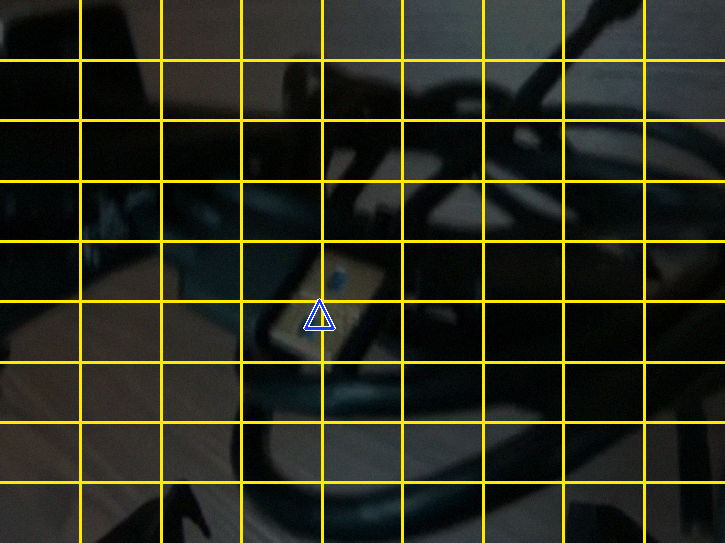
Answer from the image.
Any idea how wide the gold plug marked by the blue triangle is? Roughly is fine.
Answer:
Something like 1 cm.
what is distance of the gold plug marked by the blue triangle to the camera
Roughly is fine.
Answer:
It's 12 cm away.
